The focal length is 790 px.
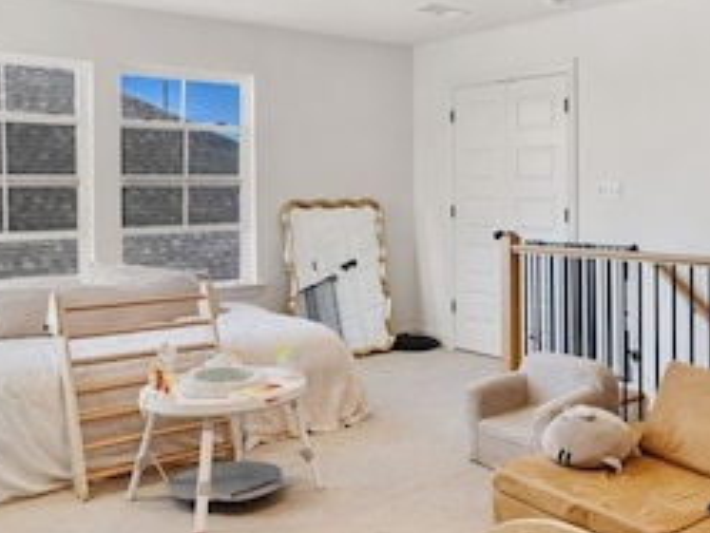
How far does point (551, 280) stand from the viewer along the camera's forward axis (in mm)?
5007

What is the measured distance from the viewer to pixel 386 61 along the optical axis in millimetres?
6922

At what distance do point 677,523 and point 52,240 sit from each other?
456 centimetres

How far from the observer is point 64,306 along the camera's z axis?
4.27 meters

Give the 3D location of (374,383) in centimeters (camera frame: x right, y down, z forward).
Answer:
(20, 80, 580)

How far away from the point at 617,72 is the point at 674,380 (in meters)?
2.73

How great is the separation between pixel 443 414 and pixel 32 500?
2079 millimetres

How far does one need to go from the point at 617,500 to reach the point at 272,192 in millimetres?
4306

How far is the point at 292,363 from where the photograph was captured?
15.5 feet

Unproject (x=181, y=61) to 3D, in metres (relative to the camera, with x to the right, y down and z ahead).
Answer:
(-1.17, -1.50, 6.05)

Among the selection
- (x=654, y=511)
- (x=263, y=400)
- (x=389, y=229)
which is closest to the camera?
(x=654, y=511)

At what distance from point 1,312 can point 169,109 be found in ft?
6.54

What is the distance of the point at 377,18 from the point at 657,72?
84.3 inches

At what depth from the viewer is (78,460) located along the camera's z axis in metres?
4.12

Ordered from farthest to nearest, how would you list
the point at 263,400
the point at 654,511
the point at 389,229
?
the point at 389,229
the point at 263,400
the point at 654,511

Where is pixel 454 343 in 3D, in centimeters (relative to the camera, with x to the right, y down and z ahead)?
(89, 64, 682)

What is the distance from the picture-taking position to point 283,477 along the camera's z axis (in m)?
3.98

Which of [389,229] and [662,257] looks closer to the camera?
[662,257]

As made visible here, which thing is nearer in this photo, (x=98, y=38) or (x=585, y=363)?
(x=585, y=363)

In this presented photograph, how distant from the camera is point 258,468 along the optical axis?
13.0ft

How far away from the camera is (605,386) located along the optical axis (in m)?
3.71

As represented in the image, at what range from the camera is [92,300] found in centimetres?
446
